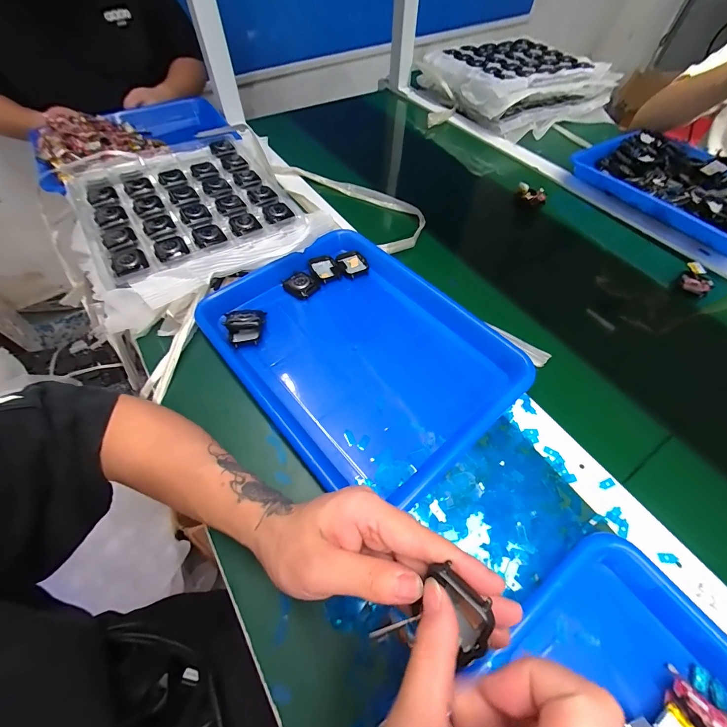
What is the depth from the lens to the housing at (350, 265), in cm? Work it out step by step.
Opposite edges: (336, 263), (367, 263)
Actual size across the view ~ 4.5 cm
Apparent size = 367 - 336 = 31 px
Focal length ~ 330 px
Distance from the camera = focal length * actual size / apparent size = 330 * 4.5 / 31 = 47.9 cm
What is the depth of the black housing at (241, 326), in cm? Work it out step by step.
Opposite edges: (222, 322), (265, 322)
Actual size across the view ~ 5.3 cm
Apparent size = 265 - 222 = 43 px
Distance from the camera = focal length * actual size / apparent size = 330 * 5.3 / 43 = 40.7 cm
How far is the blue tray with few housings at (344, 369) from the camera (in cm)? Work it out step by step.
Opposite edges: (254, 271), (451, 467)
Actual size across the view ~ 32.5 cm
Apparent size = sqrt((451 - 254)**2 + (467 - 271)**2) = 278 px
Distance from the camera = focal length * actual size / apparent size = 330 * 32.5 / 278 = 38.6 cm
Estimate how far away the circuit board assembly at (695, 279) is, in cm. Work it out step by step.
Opposite edges: (682, 272), (712, 288)
Actual size across the view ~ 4.8 cm
Apparent size = sqrt((712 - 682)**2 + (288 - 272)**2) = 34 px
Distance from the camera = focal length * actual size / apparent size = 330 * 4.8 / 34 = 46.6 cm
